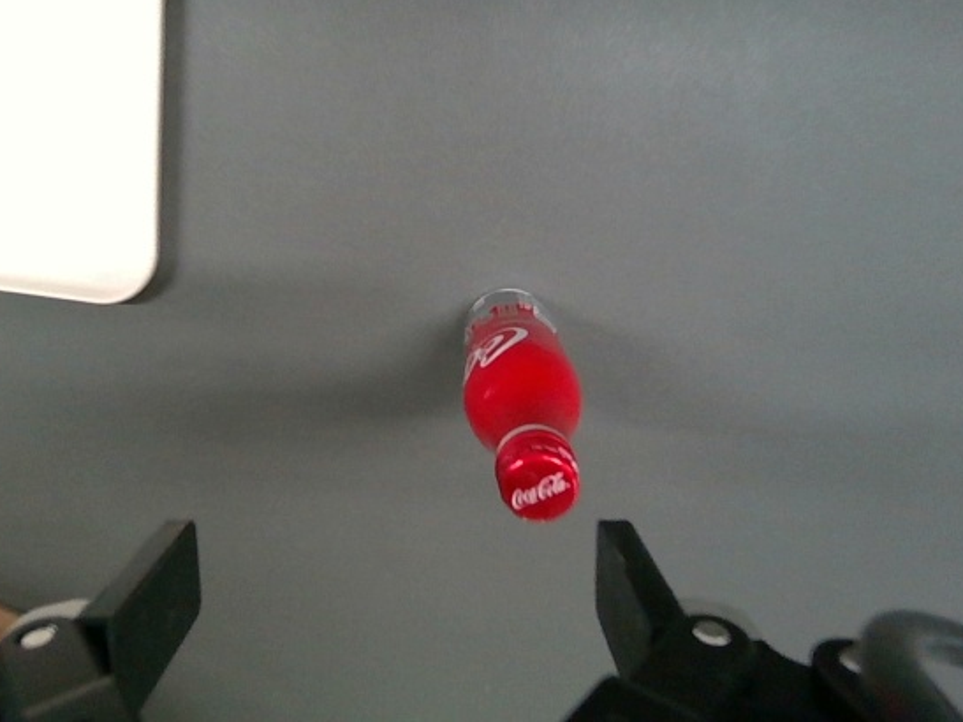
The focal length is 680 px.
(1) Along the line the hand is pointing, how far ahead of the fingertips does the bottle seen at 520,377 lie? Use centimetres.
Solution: 11.1
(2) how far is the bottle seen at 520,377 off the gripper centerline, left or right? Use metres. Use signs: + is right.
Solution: +0.043
